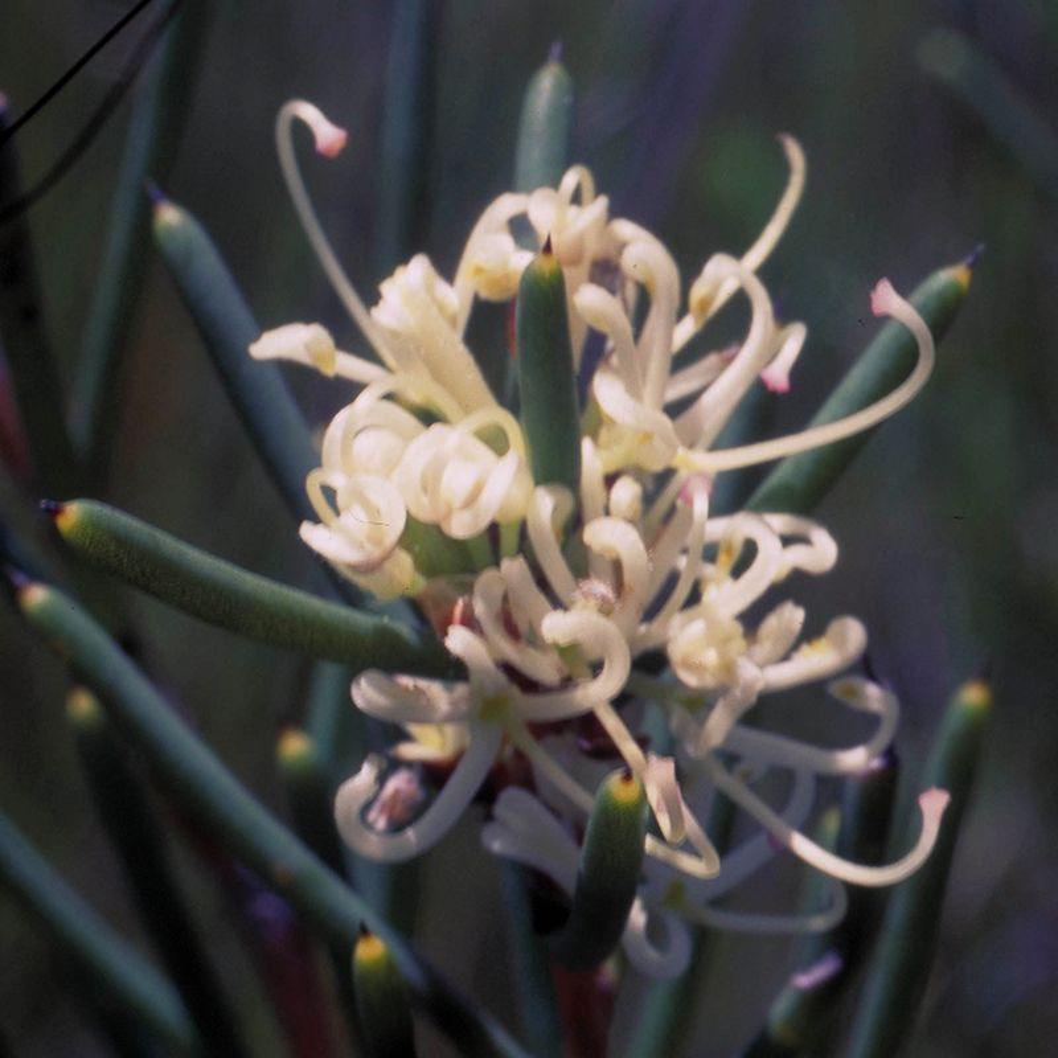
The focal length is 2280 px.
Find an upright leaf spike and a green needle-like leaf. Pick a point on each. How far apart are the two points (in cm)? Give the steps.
Upright leaf spike: at (233, 356), depth ~ 8.8 cm
Green needle-like leaf: at (241, 595), depth ~ 7.6 cm
Difference across the image ~ 0.9 cm
Depth difference = 8.8 - 7.6 = 1.2 cm
Straight-line distance = sqrt(difference across the image**2 + depth difference**2) = sqrt(0.9**2 + 1.2**2) = 1.5 cm
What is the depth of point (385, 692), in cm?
8.1
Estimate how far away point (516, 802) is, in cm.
8.5
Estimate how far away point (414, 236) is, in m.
0.10
